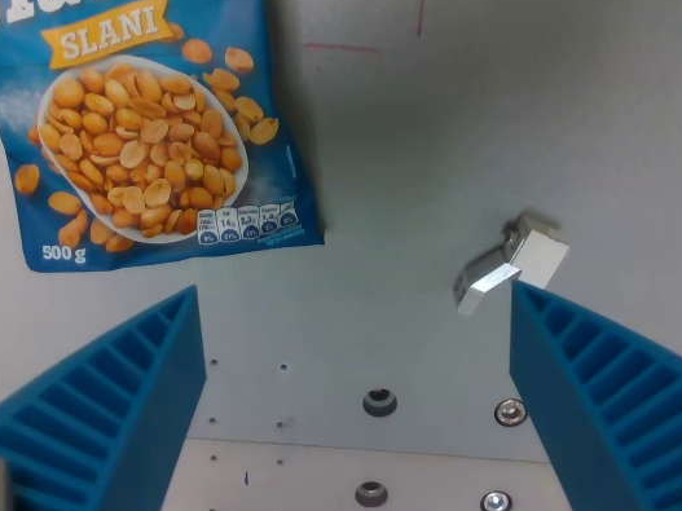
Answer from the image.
Input: Is the spot at pixel (161, 293) at less than 9.1 inches from the camera? (Y/N)
Output: N.
Input: So how far away from us is the glossy blue peanut bag at (124, 97) in this picture in inches?
Output: About 12.5 inches.
Input: distance camera the pale grey metal table at (474, 97)
Measure in inches.
Output: The depth is 13.7 inches.
